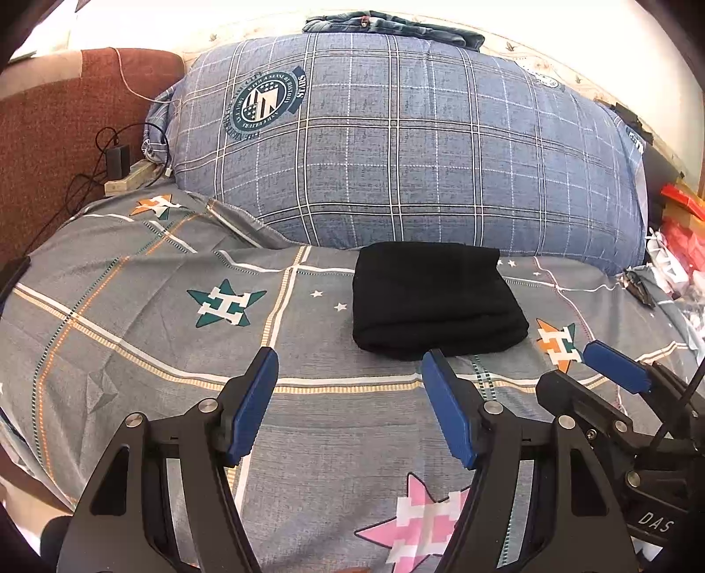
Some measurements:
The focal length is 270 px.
distance camera the surface at 377,298
Answer in inches. A rough figure will do. -> 10 in
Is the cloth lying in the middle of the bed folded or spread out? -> The cloth is folded.
What's farther from the viewpoint: the surface at 201,309 or the bed at pixel 133,335? -> the surface at 201,309
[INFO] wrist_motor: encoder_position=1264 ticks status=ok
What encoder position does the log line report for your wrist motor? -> The log line reports an encoder position of 1264 ticks.
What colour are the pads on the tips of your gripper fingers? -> The pads on your gripper fingertips are blue.
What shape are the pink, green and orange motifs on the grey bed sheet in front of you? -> Stars
